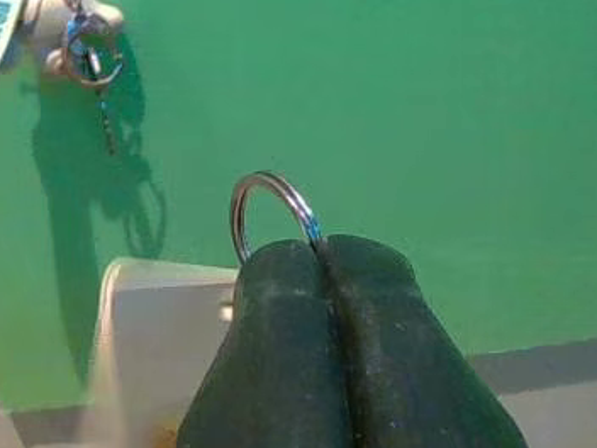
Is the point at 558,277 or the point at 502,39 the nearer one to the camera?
the point at 502,39

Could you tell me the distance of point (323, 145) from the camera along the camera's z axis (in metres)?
0.325

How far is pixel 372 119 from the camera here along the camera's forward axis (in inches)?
12.63

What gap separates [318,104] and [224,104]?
0.042 m

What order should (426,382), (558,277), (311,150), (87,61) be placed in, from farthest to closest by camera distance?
(558,277)
(311,150)
(87,61)
(426,382)

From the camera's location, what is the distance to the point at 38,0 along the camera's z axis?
0.249 m

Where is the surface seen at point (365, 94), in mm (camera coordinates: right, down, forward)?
(30, -58, 313)

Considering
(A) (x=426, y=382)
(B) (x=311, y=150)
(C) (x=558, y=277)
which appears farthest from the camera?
(C) (x=558, y=277)

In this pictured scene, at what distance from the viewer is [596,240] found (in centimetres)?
38.3

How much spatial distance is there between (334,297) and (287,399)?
20 mm

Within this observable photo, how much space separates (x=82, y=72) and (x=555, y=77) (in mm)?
210

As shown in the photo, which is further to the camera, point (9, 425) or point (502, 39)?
point (9, 425)

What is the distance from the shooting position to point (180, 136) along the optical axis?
31.1cm

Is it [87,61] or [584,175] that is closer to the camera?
[87,61]

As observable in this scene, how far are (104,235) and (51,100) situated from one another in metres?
0.074

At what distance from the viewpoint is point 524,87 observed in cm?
32.3

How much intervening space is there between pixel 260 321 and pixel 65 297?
0.305 meters

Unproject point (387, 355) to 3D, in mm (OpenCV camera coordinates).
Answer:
(9, 13, 69)

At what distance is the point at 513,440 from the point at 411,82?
0.263 meters

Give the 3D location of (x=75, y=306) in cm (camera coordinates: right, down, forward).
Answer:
(-11.7, 4.3, 35.9)

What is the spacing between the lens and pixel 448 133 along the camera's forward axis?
33.1cm

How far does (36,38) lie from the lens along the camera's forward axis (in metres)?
0.253

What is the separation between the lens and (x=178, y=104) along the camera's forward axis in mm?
302
